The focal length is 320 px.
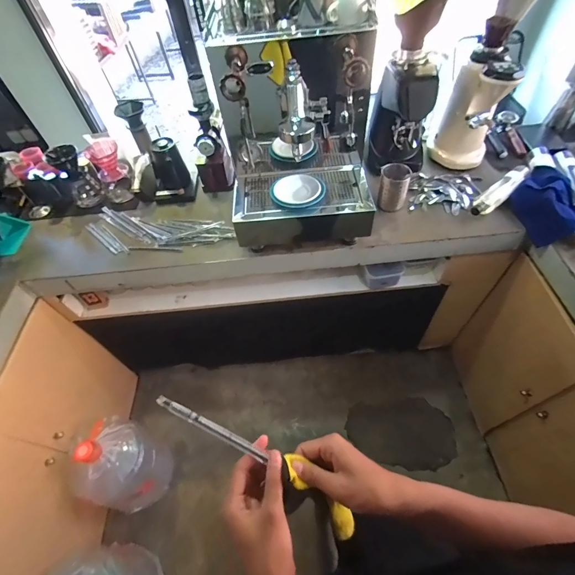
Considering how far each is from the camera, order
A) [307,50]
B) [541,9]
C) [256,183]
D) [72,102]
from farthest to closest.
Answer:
[72,102] > [541,9] > [256,183] > [307,50]

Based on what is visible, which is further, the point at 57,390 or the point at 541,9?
the point at 541,9

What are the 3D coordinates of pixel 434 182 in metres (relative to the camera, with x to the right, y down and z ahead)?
(0.538, -0.383, 1.175)

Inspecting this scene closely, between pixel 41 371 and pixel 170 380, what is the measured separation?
2.240 feet

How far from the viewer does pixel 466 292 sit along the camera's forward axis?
1285 millimetres

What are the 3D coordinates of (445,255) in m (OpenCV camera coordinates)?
(0.536, -0.108, 1.089)

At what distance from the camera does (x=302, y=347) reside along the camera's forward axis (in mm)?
1988

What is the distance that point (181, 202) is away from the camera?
1.240 m

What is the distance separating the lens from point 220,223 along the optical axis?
1.122m

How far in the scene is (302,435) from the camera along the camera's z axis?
4.875 feet

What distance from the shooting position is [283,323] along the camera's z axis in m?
1.988

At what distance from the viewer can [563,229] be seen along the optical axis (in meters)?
0.958

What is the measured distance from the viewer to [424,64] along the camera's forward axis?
1009 millimetres

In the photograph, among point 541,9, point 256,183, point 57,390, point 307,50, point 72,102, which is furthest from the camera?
point 72,102

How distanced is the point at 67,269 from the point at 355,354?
1.439 meters

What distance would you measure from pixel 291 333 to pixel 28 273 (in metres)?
1.315

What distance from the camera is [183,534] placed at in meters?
1.379

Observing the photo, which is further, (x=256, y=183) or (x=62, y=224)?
(x=62, y=224)

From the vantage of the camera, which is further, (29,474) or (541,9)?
(541,9)

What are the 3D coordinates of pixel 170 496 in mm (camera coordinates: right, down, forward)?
(-524, 938, 1440)

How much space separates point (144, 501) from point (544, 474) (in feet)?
4.891

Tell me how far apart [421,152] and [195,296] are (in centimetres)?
103.7

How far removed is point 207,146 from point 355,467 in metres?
1.080
